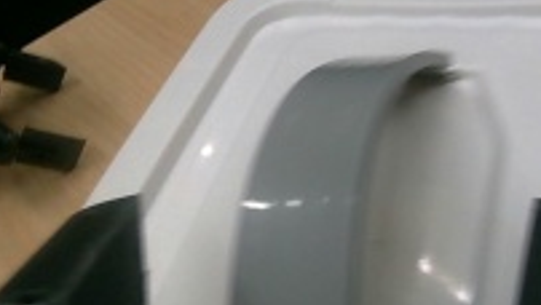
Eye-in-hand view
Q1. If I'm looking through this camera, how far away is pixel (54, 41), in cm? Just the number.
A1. 51.2

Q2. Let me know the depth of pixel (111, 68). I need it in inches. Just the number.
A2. 18.3

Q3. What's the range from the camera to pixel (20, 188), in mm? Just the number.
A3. 385

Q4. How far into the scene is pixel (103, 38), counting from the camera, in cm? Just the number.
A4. 49.6

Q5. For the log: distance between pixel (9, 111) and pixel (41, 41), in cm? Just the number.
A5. 9.0

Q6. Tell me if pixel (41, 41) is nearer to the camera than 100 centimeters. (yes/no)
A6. yes

